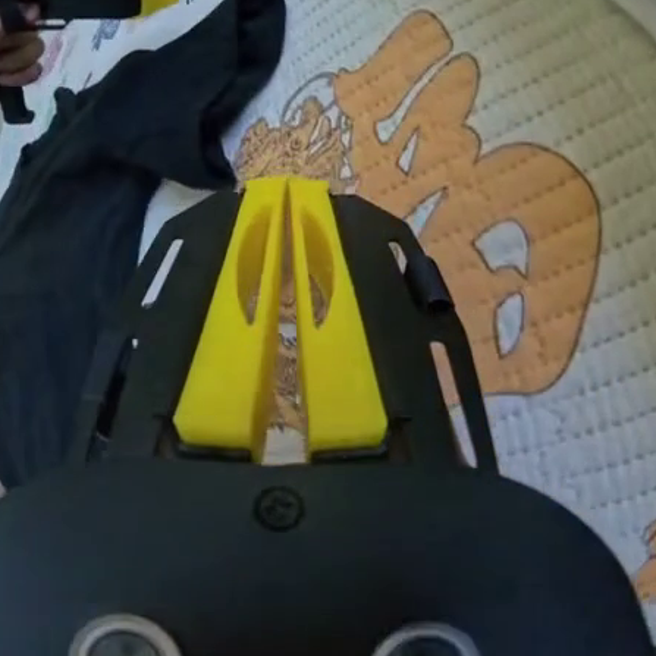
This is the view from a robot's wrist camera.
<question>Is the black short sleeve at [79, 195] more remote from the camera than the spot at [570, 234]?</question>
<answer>Yes.</answer>
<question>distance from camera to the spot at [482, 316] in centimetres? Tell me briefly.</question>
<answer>Its depth is about 14.9 centimetres.</answer>
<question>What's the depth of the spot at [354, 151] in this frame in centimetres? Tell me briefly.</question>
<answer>Its depth is about 17.6 centimetres.</answer>
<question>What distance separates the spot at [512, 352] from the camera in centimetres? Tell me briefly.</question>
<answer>I'd estimate 14.4 centimetres.</answer>
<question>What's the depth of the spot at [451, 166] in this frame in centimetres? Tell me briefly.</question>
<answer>Around 15.2 centimetres.</answer>
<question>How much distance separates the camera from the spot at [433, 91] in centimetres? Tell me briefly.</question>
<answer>The depth is 15.3 centimetres.</answer>
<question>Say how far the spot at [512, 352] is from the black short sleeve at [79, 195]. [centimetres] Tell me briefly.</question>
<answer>It comes to 37.6 centimetres.</answer>
